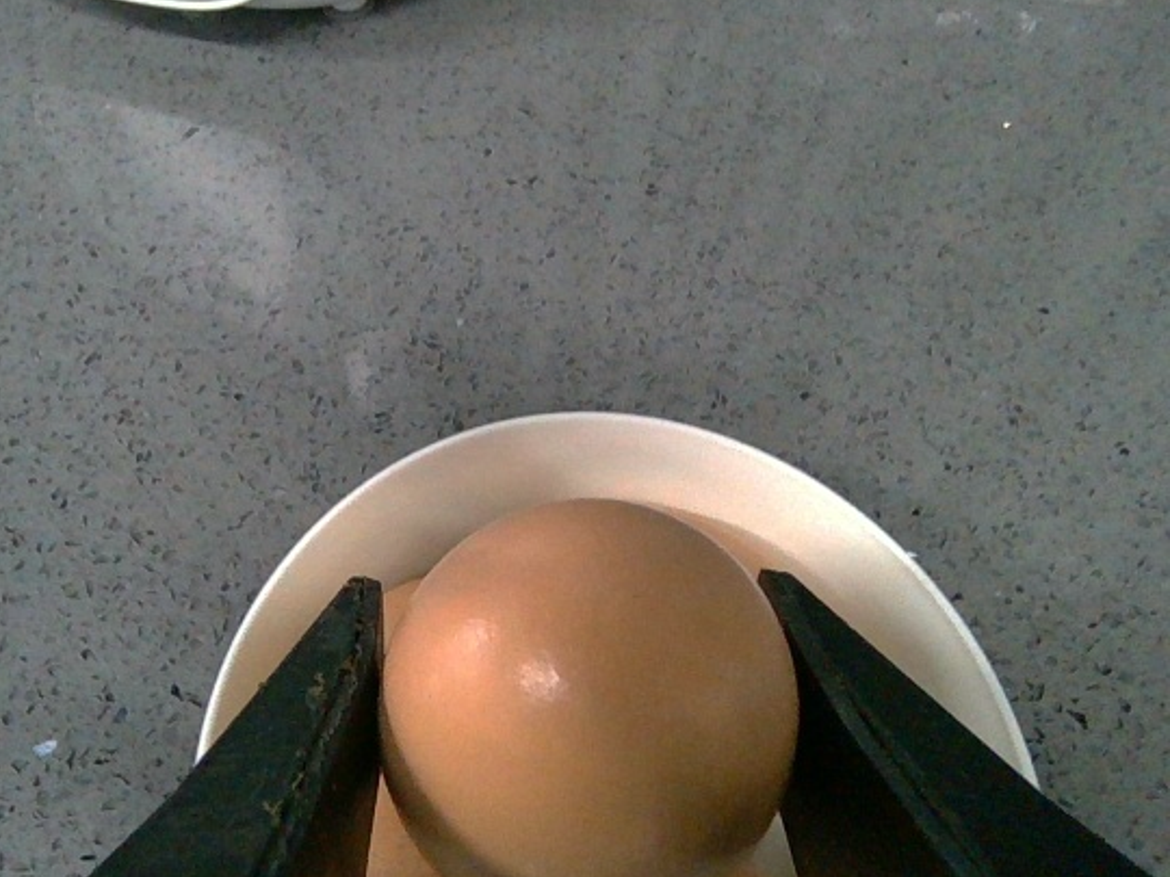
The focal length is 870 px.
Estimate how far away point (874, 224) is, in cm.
24.2
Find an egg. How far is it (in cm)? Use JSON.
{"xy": [590, 704], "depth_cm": 7.2}
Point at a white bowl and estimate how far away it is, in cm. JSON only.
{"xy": [772, 514], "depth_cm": 14.2}
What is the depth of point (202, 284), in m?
0.236
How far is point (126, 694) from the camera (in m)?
0.172
